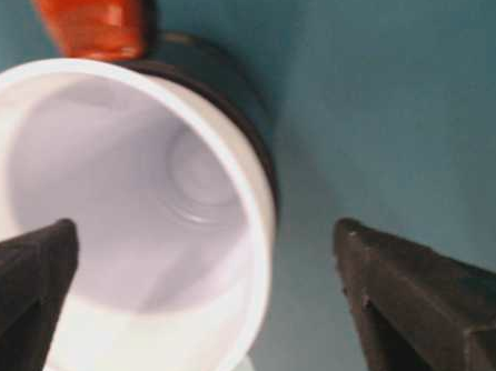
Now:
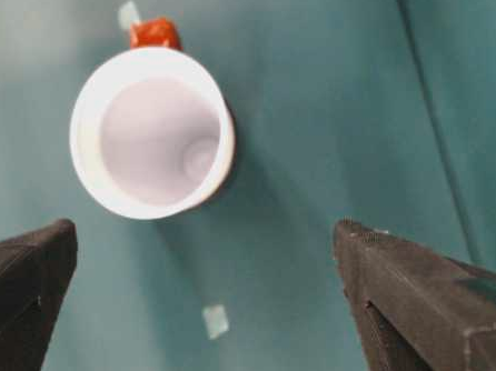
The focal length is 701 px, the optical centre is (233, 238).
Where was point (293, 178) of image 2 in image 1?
[360, 166]
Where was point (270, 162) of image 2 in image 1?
[322, 141]
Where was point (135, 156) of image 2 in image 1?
[82, 195]
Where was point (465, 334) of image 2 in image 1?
on the gripper
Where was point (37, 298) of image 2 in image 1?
on the gripper
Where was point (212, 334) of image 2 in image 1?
out of view
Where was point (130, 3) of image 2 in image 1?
out of view
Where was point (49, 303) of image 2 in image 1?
on the gripper
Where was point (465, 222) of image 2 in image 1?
out of view
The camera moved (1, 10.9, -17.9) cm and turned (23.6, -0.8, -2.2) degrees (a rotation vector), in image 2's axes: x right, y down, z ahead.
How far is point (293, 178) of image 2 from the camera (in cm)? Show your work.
In image 1: (360, 166)
Lens distortion: small
Without the rotation = (360, 166) rotated by (-23.6, 0.8, 2.2) degrees = (373, 468)
Parallax in y = 468 - 178 = 290 px
Pixels from centre = 468 - 238 = 230 px
Depth = (focal length * move down - pixels from centre * move ahead) / parallax = (701 * 10.9 - 230 * (-17.9)) / 290 = (7640.9 - (-4117)) / 290 = 11757.9 / 290 = 40.5 cm
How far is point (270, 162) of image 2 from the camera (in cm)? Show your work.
In image 1: (322, 141)
Lens distortion: small
Without the rotation = (322, 141) rotated by (-23.6, 0.8, 2.2) degrees = (333, 439)
Parallax in y = 439 - 162 = 277 px
Pixels from centre = 439 - 238 = 201 px
Depth = (focal length * move down - pixels from centre * move ahead) / parallax = (701 * 10.9 - 201 * (-17.9)) / 277 = (7640.9 - (-3597.9)) / 277 = 11238.8 / 277 = 40.6 cm
